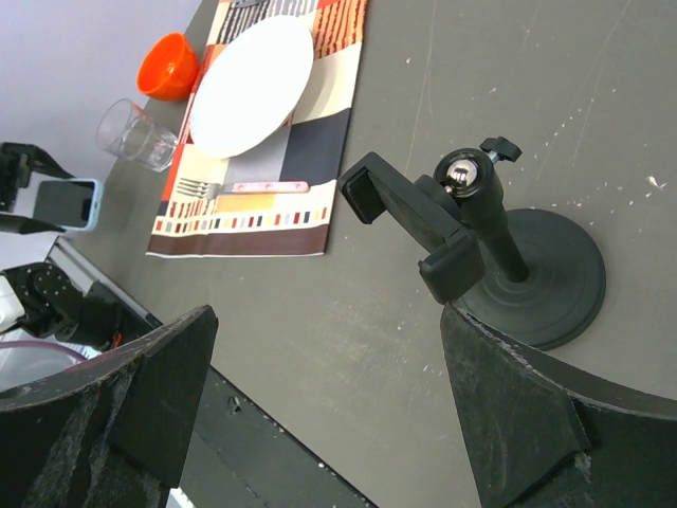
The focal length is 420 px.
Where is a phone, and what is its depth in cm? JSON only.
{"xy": [67, 203], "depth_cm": 61.1}
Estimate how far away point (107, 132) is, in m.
0.61
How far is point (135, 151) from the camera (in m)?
0.60
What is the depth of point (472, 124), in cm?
39.1
